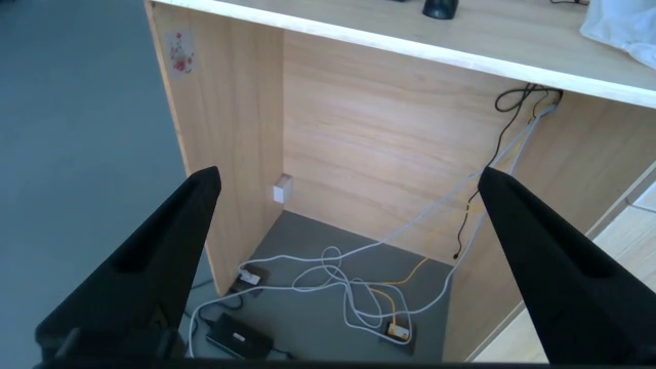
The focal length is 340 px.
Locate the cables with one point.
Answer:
(358, 297)

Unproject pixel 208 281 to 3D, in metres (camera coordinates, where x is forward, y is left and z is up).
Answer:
(1.195, 0.415, -0.321)

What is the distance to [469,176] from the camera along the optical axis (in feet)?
3.453

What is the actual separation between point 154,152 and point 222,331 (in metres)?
1.030

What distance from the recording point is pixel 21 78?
6.719 feet

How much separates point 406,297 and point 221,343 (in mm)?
630

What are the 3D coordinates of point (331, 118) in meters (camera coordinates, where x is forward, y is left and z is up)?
(1.079, -0.015, 0.226)

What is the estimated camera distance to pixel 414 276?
126.2 centimetres

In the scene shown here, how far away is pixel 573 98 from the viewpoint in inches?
28.62

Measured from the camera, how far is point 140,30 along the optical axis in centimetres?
250.2

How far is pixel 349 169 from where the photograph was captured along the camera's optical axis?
1191 mm

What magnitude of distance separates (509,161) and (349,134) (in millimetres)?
475

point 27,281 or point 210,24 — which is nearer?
point 210,24

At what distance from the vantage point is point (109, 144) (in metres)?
1.700

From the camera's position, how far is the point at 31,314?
3.632 feet

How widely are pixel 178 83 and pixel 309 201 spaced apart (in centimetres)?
77.8

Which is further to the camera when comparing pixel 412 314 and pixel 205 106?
pixel 412 314

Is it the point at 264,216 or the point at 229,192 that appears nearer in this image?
the point at 229,192
